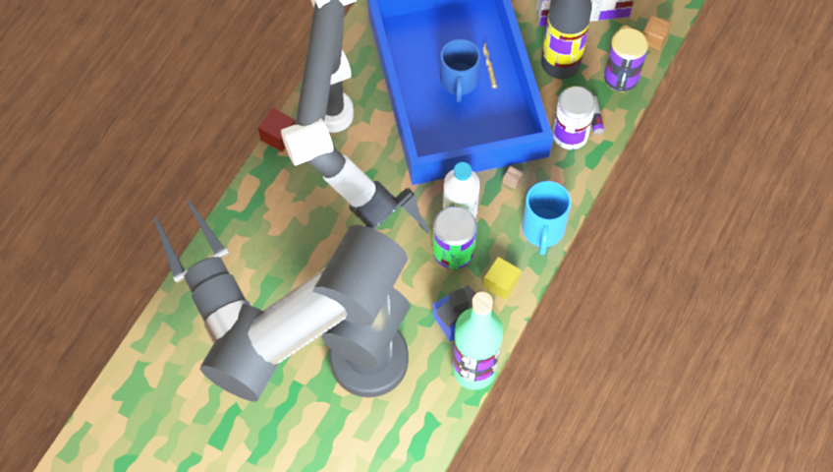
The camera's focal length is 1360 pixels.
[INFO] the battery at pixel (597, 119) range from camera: 2.52 m
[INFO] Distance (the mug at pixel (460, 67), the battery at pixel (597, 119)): 0.28 m
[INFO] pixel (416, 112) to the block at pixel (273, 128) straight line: 0.27 m
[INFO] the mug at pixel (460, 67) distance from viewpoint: 2.58 m
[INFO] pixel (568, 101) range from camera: 2.42 m
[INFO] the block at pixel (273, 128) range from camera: 2.48 m
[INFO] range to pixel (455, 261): 2.38 m
